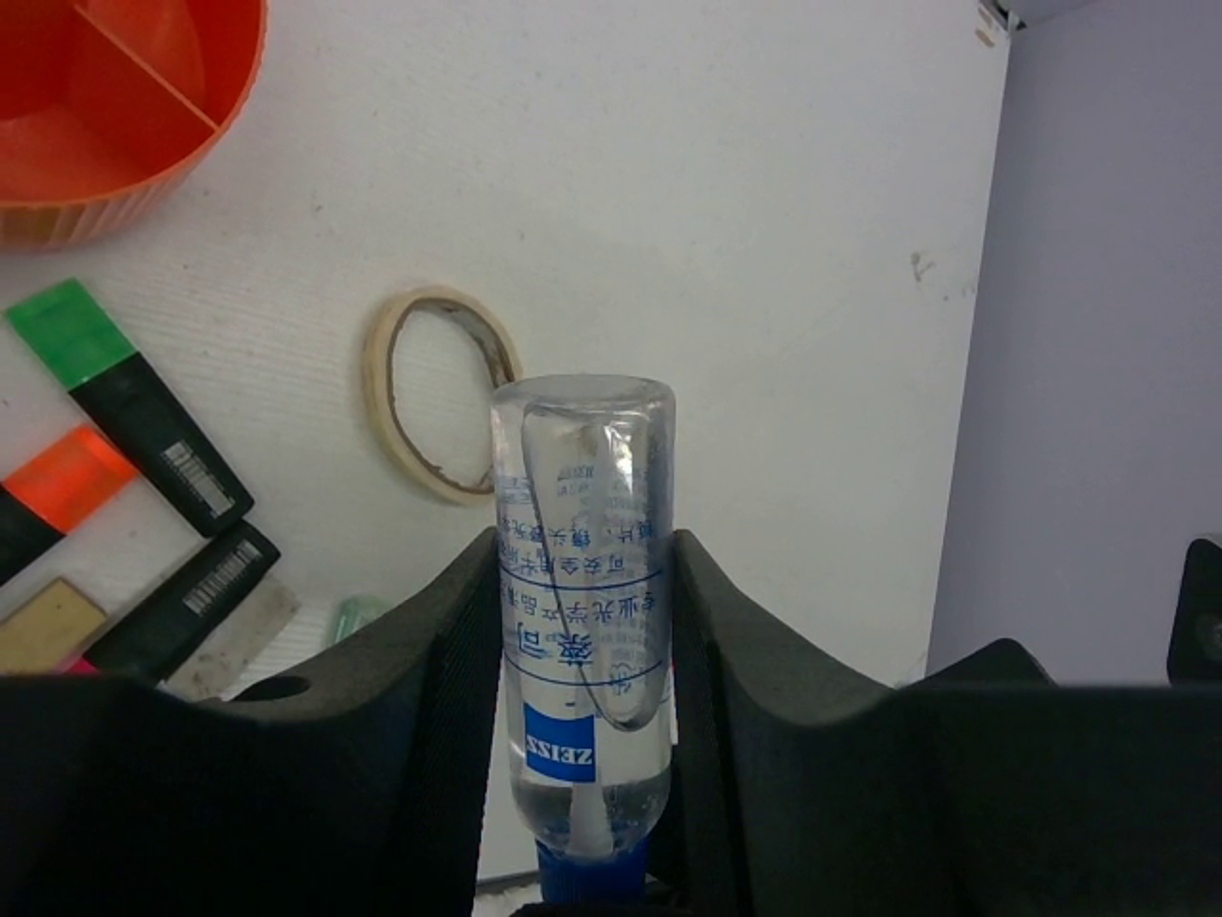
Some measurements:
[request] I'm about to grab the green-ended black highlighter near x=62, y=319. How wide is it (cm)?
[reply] 2.6 centimetres
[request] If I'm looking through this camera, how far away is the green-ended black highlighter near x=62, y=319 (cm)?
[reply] 25.8 centimetres
